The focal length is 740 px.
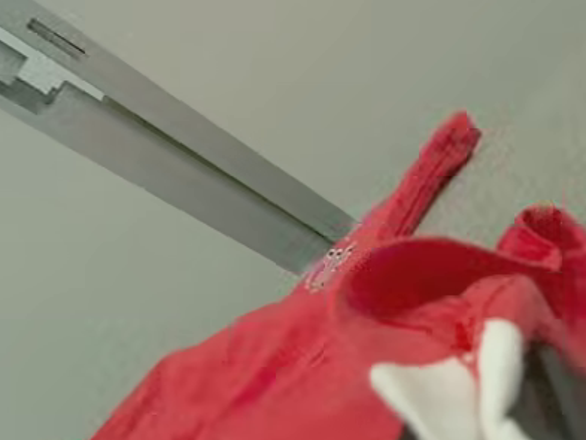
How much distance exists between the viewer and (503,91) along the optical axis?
1.851 feet

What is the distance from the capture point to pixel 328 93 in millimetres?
567

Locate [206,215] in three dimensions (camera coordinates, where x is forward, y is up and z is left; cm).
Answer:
(63.0, 0.2, 6.6)

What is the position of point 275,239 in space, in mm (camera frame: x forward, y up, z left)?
(646, -17, 12)

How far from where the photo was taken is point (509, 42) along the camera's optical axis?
54.3 cm

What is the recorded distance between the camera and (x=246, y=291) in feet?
2.194

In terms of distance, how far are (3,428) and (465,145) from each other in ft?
1.989

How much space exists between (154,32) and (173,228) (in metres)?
0.161

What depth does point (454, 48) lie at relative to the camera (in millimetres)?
547

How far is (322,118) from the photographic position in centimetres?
57.8

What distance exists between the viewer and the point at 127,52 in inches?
21.74

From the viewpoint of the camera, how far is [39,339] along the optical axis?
69.2 cm

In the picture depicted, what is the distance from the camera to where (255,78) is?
0.561 meters

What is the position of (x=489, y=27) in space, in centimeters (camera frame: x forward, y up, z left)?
(53.7, 14.2, -14.4)
